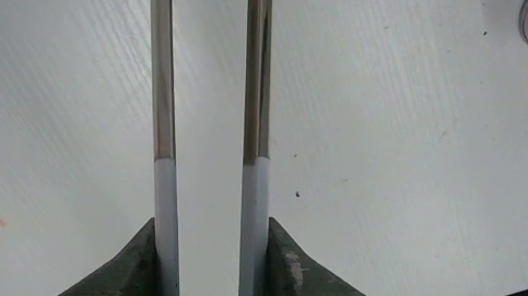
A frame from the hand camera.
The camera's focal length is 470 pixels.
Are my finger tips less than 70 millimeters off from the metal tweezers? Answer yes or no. yes
